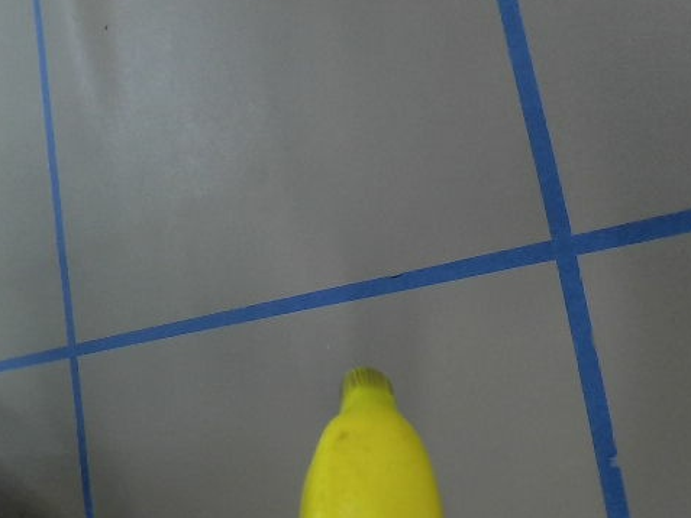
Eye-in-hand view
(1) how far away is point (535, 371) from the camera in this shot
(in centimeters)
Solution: 33.8 cm.
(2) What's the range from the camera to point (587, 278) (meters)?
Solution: 0.326 m.
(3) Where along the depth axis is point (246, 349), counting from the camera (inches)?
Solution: 17.3 in.
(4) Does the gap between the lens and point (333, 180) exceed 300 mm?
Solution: Yep.
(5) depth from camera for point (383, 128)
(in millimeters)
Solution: 389 mm.
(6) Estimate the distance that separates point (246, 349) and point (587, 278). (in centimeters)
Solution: 22.0 cm.
